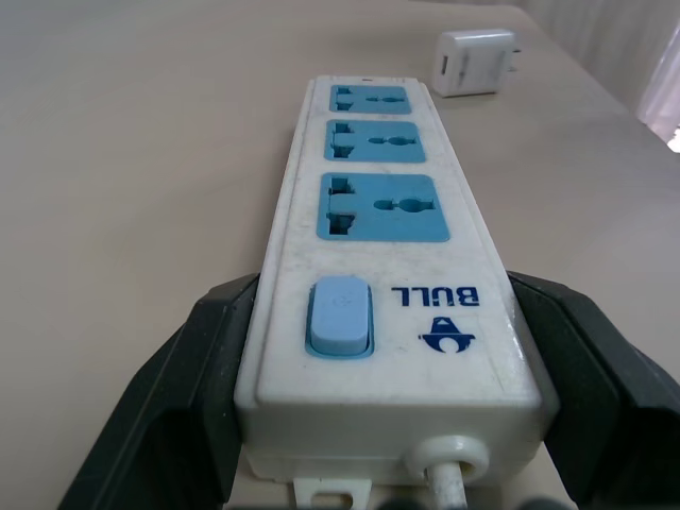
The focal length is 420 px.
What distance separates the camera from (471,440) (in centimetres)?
7.4

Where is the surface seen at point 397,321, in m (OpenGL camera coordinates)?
(0.011, -0.012, -0.081)

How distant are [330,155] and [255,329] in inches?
2.98

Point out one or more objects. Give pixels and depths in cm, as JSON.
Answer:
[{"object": "power strip", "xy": [384, 202], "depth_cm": 11.6}]

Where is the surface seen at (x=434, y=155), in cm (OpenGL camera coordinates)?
(3.1, 3.3, -13.7)

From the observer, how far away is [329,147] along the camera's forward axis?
141mm

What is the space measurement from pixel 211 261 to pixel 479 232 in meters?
0.082

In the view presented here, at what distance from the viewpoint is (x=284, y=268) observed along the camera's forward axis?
0.301 feet

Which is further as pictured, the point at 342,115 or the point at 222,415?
the point at 342,115

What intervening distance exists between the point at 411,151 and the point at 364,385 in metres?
0.091

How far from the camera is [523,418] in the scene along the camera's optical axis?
6.9 cm

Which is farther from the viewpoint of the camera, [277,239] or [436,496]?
[277,239]

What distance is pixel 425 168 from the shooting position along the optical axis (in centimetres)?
13.1

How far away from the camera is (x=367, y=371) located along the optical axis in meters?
0.073

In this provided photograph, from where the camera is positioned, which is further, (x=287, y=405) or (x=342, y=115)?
(x=342, y=115)

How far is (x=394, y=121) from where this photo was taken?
158mm

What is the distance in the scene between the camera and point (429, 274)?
0.299 ft
